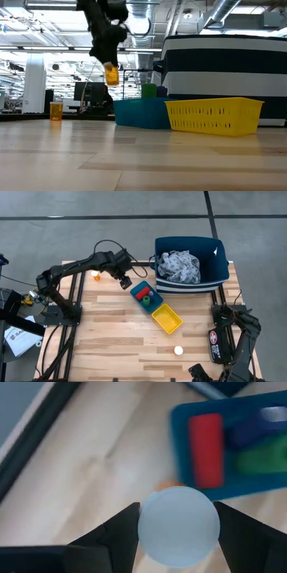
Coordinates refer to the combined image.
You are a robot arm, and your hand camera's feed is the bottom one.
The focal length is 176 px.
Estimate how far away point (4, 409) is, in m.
0.258
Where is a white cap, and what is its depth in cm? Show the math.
Location: (177, 525)
Endpoints: (138, 527), (219, 527)
Apparent span = 219 - 138 = 81 px
Physical span ≈ 4.3 cm
Depth = focal length · physical span / apparent span = 176 · 4.3 / 81 = 9.3 cm
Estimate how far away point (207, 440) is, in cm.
24.5
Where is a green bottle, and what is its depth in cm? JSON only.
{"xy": [274, 460], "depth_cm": 19.1}
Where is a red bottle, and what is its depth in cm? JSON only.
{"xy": [206, 449], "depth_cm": 24.5}
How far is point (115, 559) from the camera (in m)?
0.064
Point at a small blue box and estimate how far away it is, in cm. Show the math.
Location: (253, 430)
Endpoints: (253, 413), (264, 436)
Apparent span = √((264 - 253)² + (436 - 413)²) = 25 px
Physical span ≈ 3.0 cm
Depth = focal length · physical span / apparent span = 176 · 3.0 / 25 = 21.1 cm
